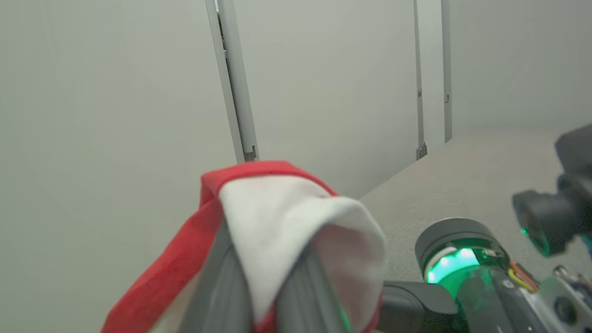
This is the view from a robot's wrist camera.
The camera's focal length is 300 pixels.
Q: The spot at pixel <54, 41> is less than 0.2 m from camera, true? Return JSON.
A: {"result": false}
Q: How far back from the lens is the spot at pixel <20, 302> in meters? Return JSON.
A: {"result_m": 0.474}
Q: How far is the spot at pixel <468, 21> from me, looking through this camera in meters? Return JSON.
A: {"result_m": 1.099}
Q: Judging from the image, how far is the spot at pixel <473, 109> from the spot at pixel <20, 302> in meters? Return JSON.
A: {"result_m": 1.437}
Q: Find the depth of the spot at pixel <568, 89>. (Unit: meters) Return JSON.
A: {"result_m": 0.986}
Q: What's the z-distance of the spot at pixel <473, 109> from the camera in meters? Return JSON.
A: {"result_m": 1.206}
